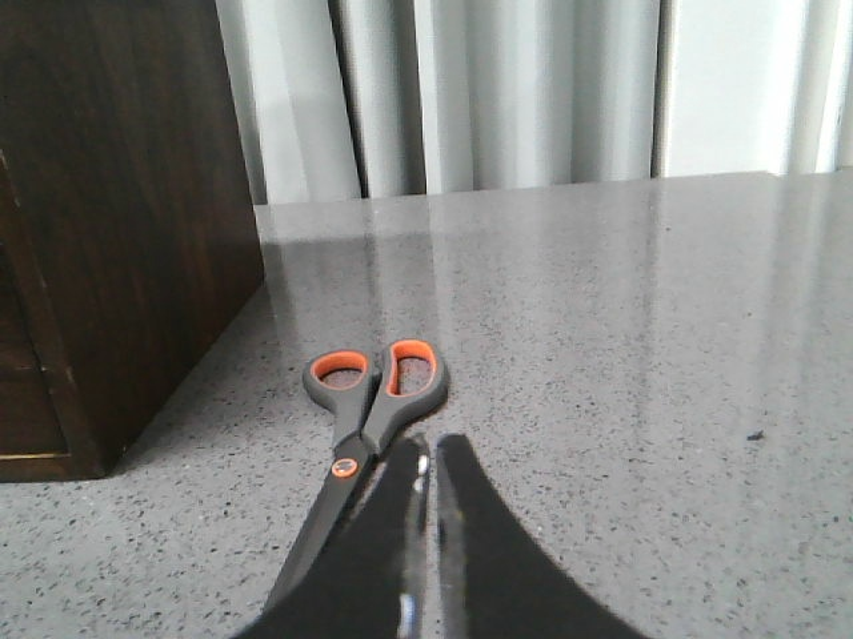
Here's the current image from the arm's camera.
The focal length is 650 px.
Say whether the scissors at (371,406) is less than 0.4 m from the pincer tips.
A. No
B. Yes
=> B.
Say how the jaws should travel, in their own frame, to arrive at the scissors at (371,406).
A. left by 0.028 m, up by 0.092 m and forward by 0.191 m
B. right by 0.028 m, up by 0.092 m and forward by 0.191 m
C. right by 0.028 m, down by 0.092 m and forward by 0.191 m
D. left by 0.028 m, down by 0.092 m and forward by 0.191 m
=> D.
